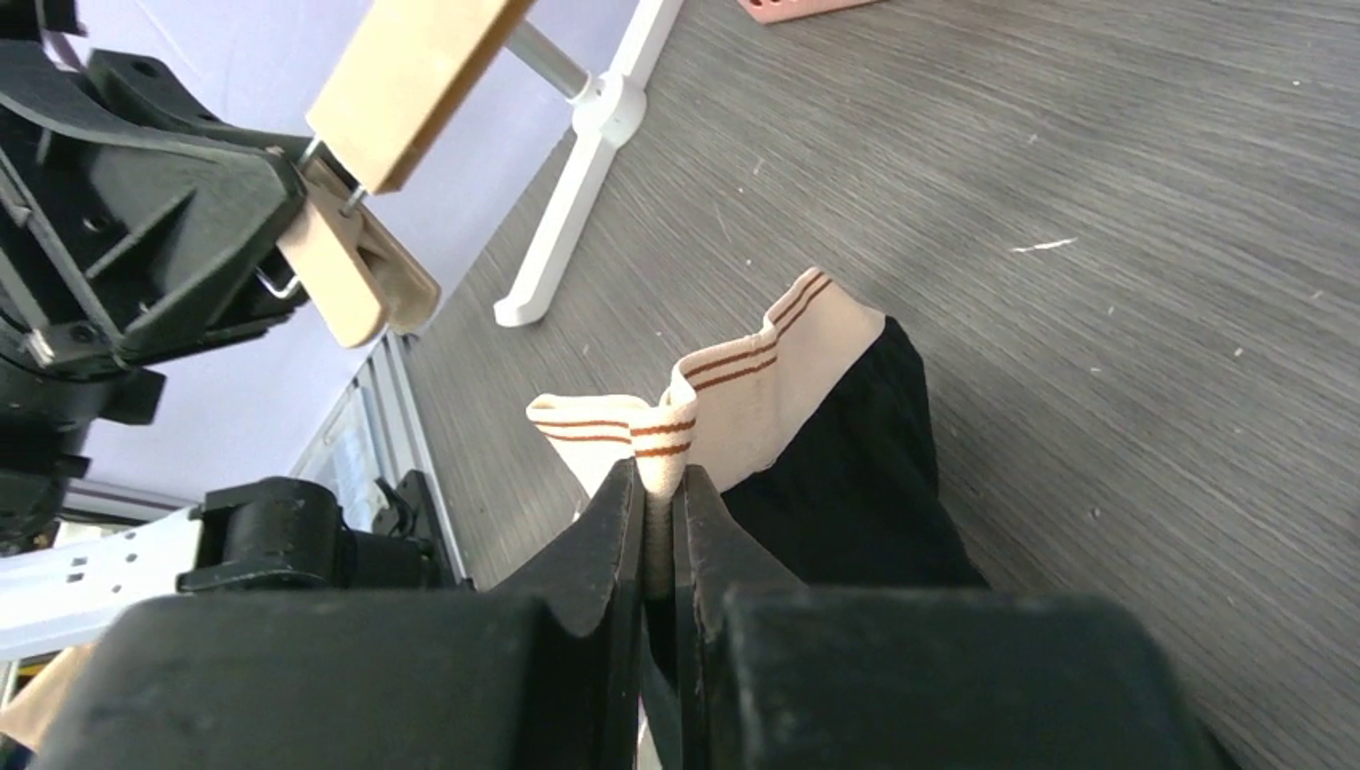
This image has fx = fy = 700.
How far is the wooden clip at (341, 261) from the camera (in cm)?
18.3
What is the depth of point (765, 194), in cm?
41.5
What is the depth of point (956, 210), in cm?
32.5
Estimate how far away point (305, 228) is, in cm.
18.6
